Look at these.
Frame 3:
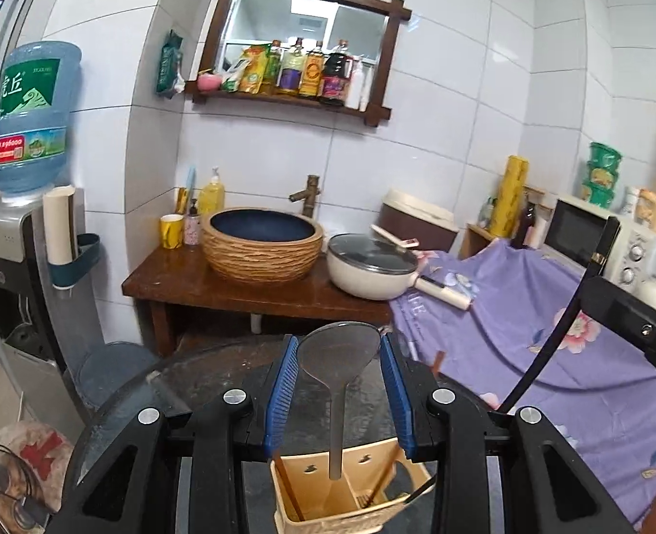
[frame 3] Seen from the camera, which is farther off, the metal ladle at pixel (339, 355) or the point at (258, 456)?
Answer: the metal ladle at pixel (339, 355)
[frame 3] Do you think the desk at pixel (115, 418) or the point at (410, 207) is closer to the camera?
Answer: the desk at pixel (115, 418)
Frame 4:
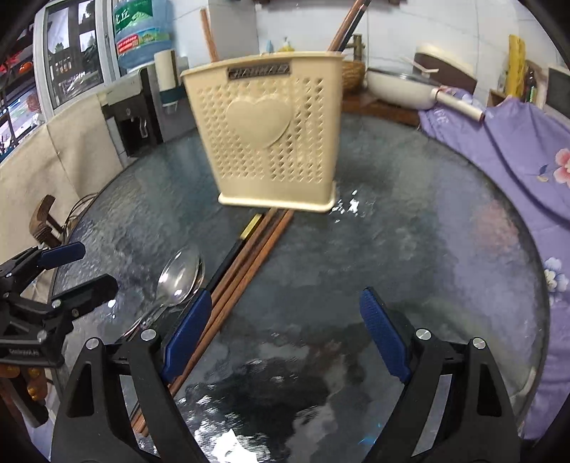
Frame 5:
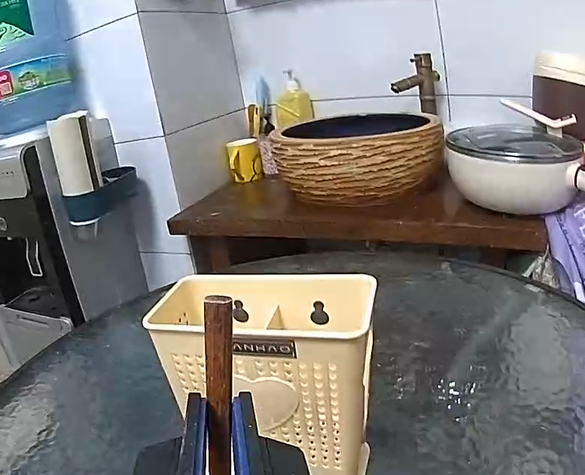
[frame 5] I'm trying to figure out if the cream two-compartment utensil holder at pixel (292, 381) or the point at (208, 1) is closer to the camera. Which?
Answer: the cream two-compartment utensil holder at pixel (292, 381)
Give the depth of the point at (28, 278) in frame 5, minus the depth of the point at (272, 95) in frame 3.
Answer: 0.153 meters
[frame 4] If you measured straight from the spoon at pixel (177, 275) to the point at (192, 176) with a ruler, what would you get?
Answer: roughly 0.198 meters
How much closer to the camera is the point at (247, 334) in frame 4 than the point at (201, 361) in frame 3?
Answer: 0.376 meters
